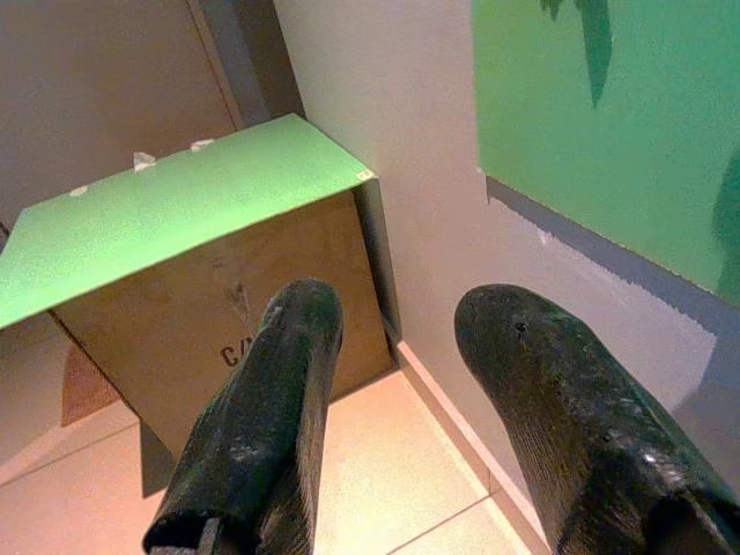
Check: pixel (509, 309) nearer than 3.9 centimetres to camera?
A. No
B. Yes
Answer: A
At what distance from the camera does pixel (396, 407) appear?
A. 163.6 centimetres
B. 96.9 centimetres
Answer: B
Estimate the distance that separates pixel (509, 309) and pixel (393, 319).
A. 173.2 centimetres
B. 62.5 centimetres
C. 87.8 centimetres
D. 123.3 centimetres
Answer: C
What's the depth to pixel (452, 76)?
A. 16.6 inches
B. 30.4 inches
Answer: A
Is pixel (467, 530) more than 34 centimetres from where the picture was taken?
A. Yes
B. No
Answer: A
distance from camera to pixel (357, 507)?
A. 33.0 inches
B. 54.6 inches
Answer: A
